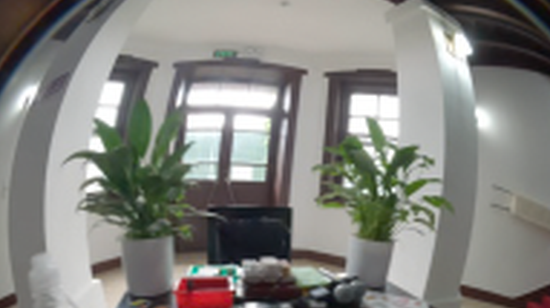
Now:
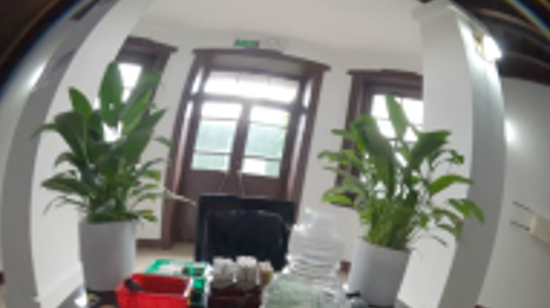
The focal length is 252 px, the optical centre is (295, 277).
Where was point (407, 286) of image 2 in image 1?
[394, 270]
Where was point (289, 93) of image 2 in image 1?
[269, 99]
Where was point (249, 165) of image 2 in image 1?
[236, 172]
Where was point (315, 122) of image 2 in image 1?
[296, 125]
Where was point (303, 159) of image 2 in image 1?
[288, 163]
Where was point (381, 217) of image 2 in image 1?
[368, 217]
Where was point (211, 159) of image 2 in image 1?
[199, 169]
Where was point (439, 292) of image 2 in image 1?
[424, 274]
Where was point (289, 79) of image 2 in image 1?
[268, 85]
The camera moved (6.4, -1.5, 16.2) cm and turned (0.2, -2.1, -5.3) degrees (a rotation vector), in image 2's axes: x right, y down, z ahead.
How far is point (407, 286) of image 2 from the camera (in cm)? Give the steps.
Same point in image 1: (394, 270)
Lens distortion: too large to triangulate
Estimated depth ≈ 137.8 cm
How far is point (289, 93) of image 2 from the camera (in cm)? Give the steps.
Same point in image 1: (269, 99)
Lens distortion: too large to triangulate
Estimated depth ≈ 303.0 cm
